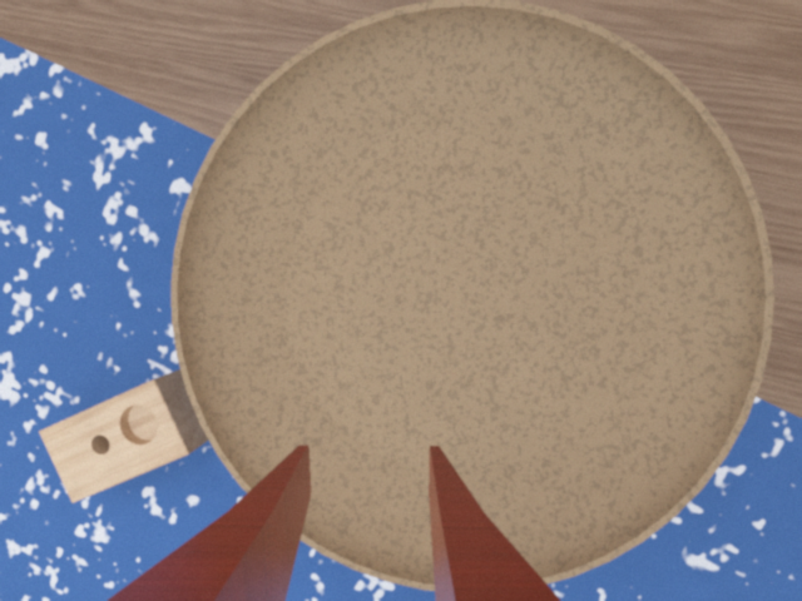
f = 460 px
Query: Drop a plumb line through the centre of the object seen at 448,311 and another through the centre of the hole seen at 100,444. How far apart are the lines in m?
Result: approximately 0.18 m
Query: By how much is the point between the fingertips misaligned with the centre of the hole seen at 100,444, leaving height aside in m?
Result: approximately 0.15 m
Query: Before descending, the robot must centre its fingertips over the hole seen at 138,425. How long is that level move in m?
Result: approximately 0.13 m
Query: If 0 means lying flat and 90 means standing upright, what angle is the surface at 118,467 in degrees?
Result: approximately 0°
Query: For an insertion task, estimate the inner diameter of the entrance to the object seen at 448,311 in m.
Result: approximately 0.24 m
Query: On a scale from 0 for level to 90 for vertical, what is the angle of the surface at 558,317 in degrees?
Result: approximately 0°
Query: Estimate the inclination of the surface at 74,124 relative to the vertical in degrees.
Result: approximately 90°
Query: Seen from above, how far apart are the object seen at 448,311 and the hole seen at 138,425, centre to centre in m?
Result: approximately 0.16 m
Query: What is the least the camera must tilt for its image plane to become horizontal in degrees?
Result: approximately 8°
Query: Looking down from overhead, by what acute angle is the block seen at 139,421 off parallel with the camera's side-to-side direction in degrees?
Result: approximately 24°
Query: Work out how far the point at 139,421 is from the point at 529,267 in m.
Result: approximately 0.20 m
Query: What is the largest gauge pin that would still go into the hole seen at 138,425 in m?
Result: approximately 0.02 m
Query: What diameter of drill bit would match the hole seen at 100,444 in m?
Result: approximately 0.01 m
